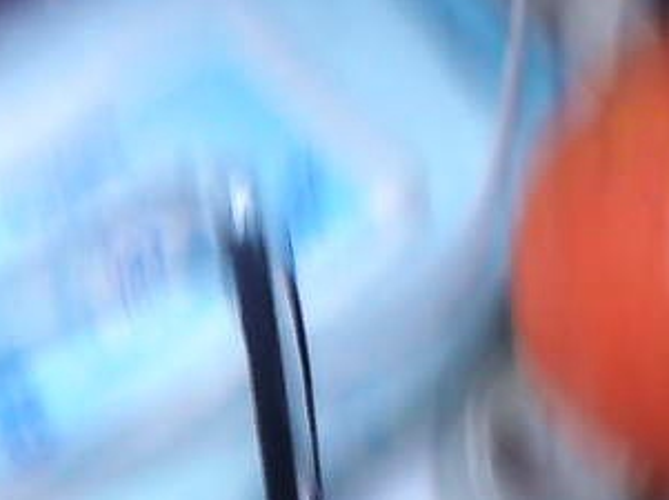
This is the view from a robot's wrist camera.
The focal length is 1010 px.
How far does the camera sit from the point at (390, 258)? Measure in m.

0.204 metres

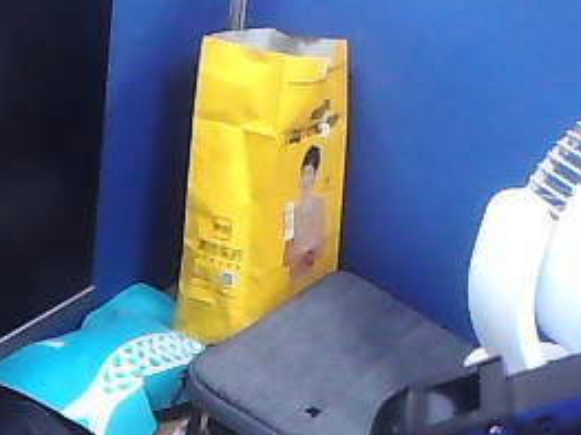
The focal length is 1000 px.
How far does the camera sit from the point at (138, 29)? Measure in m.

0.858 metres

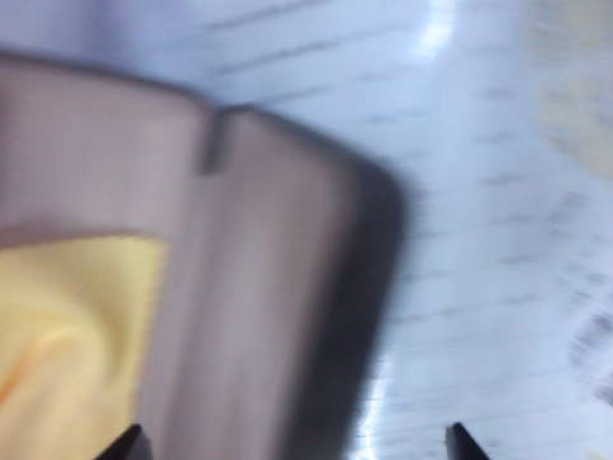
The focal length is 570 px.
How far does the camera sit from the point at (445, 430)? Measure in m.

0.158 metres

